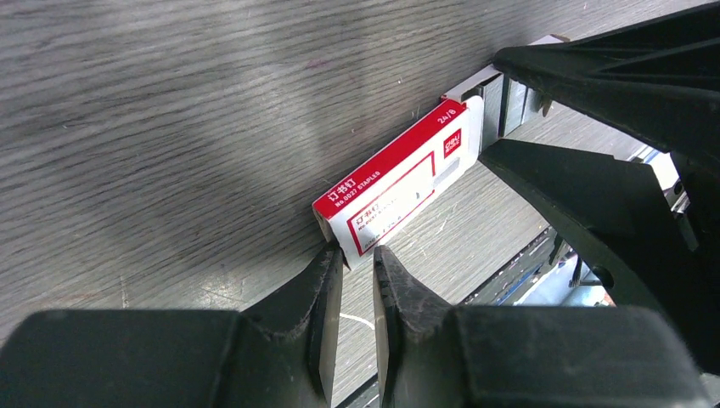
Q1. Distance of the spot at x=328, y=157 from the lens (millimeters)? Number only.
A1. 122

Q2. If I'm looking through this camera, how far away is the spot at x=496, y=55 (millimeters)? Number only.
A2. 150

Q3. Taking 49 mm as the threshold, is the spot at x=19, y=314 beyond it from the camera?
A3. Yes.

